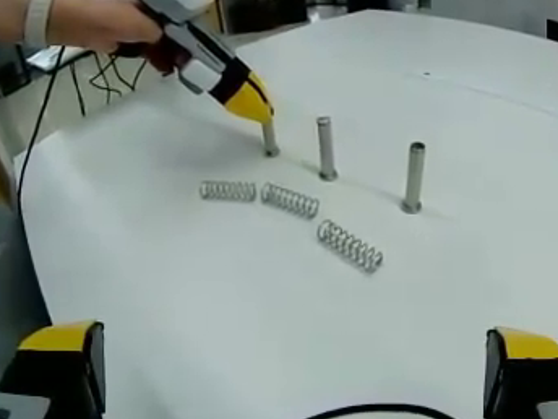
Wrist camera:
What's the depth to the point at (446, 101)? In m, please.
0.406 metres

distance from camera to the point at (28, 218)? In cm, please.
33.2 centimetres

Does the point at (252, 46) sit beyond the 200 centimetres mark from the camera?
No

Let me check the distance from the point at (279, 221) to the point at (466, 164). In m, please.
0.188 metres

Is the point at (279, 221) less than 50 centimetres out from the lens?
Yes

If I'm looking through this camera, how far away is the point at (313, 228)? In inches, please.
10.4 inches

